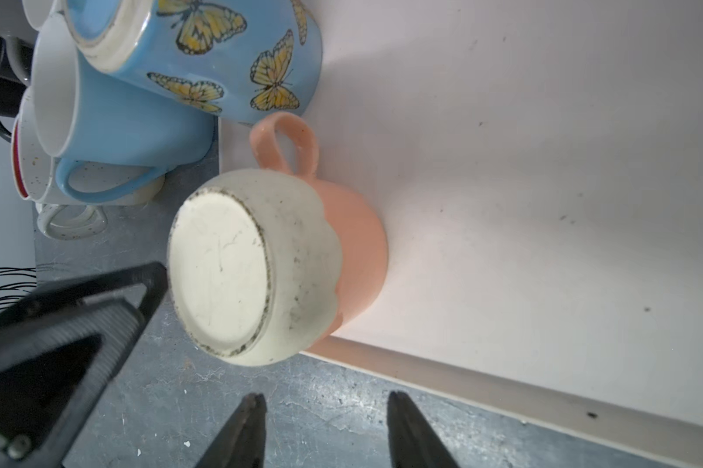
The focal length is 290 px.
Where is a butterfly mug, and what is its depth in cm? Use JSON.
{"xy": [217, 45], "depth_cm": 13.9}
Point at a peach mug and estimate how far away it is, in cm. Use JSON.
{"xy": [278, 246], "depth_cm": 11.3}
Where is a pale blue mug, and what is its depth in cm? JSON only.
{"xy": [101, 121], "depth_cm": 18.5}
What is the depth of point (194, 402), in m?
0.30
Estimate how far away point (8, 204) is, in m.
0.57
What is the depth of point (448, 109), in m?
0.16
